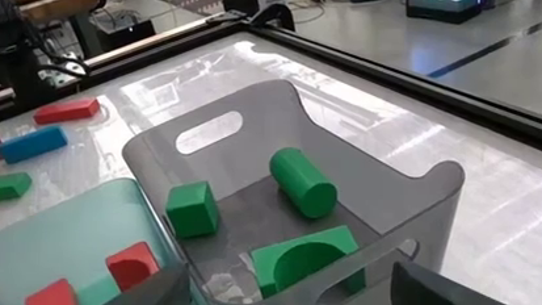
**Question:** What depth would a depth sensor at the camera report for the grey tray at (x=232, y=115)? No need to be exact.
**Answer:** 0.34 m

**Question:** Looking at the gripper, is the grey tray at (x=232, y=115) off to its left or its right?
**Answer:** left

